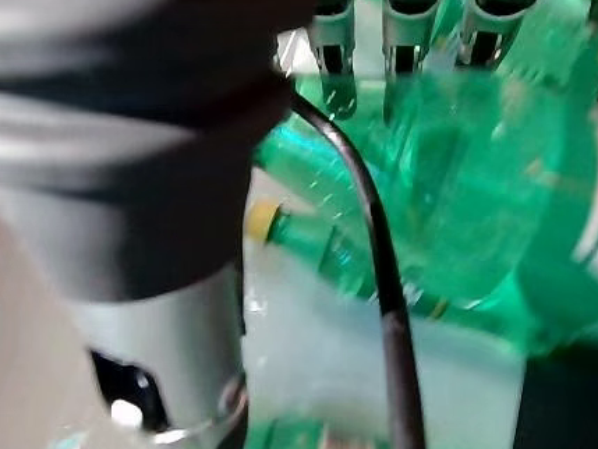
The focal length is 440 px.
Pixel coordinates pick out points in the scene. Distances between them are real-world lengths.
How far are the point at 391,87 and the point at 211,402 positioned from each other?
93mm

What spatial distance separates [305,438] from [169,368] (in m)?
0.18

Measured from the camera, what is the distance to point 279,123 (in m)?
0.07

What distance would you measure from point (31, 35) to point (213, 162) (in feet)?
0.08

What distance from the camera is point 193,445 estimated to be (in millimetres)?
88

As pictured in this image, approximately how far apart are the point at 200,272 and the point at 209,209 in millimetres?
12

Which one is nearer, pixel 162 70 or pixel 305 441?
pixel 162 70

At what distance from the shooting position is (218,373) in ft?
0.28

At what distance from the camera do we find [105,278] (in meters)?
0.07

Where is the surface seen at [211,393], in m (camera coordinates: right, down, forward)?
(-0.016, 0.032, 0.085)

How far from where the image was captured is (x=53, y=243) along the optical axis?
0.06m

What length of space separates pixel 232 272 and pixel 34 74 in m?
0.04

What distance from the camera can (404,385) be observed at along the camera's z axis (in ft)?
0.23

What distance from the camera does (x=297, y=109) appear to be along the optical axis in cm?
10.4

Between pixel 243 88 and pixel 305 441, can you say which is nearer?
pixel 243 88

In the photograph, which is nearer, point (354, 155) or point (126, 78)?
point (126, 78)

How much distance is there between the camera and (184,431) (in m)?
0.09

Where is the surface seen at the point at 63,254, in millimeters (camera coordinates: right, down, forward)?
(-33, 4, 65)

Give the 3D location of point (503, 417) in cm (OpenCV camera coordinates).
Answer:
(13.6, 12.8, 28.6)

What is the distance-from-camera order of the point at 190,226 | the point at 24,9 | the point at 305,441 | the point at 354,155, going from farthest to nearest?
the point at 305,441 > the point at 354,155 > the point at 190,226 > the point at 24,9

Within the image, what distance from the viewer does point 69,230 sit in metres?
0.06

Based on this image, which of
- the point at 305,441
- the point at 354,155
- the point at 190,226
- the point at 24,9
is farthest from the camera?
the point at 305,441
